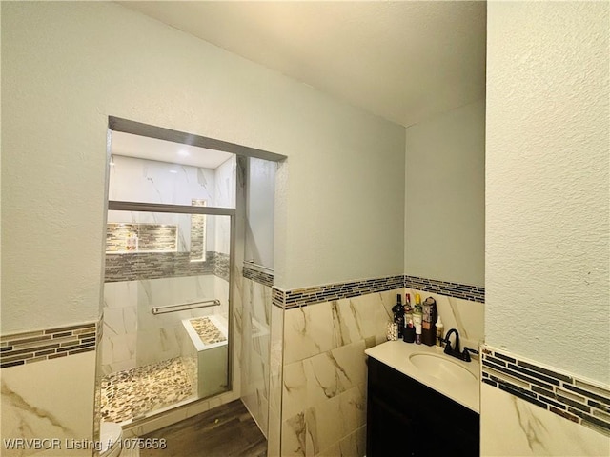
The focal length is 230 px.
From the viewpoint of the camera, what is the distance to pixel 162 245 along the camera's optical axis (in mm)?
2400

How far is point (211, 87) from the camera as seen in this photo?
0.94 metres

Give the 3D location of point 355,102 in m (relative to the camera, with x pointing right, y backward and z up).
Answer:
(0.30, -1.36, 0.75)

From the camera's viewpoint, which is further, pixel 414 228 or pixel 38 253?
pixel 414 228

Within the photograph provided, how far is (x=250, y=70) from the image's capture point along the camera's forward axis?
104 centimetres

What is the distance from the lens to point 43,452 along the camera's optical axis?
2.19 ft

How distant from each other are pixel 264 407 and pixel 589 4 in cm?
220

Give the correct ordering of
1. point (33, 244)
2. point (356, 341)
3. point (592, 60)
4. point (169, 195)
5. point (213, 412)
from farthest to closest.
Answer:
1. point (169, 195)
2. point (213, 412)
3. point (356, 341)
4. point (33, 244)
5. point (592, 60)

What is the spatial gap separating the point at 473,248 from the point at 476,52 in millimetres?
950

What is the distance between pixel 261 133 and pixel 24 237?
87cm

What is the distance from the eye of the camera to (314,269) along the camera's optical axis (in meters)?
1.22

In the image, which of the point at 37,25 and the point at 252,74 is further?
the point at 252,74

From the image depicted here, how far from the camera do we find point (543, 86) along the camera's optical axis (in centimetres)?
52

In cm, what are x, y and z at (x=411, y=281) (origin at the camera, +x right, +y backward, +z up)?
(75, -160, -37)

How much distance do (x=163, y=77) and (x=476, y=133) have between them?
157 centimetres

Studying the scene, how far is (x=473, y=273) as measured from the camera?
1.30 meters

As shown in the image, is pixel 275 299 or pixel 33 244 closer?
pixel 33 244

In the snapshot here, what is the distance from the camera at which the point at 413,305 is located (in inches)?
61.5

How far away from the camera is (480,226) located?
1260 millimetres

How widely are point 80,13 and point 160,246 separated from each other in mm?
2043

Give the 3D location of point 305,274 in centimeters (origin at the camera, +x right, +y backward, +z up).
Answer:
(0, -119, -24)

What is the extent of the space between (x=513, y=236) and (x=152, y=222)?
2.79 m

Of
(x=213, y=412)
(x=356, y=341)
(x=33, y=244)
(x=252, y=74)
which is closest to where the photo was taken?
(x=33, y=244)
